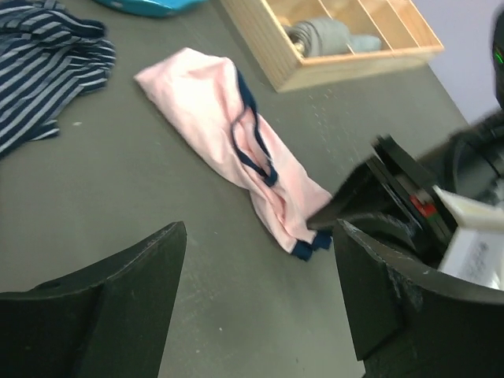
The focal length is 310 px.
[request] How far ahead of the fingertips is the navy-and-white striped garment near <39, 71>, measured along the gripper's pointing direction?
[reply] In the pointing direction, the distance still to close between the jaws and the navy-and-white striped garment near <39, 71> is 11.7 centimetres.
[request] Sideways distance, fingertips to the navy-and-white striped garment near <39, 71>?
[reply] The left/right gap between the gripper fingers and the navy-and-white striped garment near <39, 71> measures 15.4 centimetres to the left.
